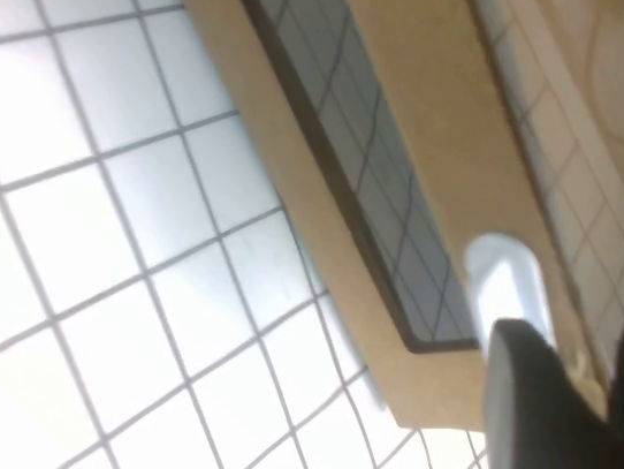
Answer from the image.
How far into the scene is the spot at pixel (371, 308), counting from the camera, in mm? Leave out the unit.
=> 329
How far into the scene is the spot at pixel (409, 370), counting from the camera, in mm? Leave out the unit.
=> 336
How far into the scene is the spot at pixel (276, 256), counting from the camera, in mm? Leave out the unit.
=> 328
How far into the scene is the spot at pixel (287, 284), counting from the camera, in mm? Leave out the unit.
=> 331
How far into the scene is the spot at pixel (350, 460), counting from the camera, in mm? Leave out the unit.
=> 344
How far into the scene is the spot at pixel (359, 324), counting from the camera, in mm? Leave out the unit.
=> 341
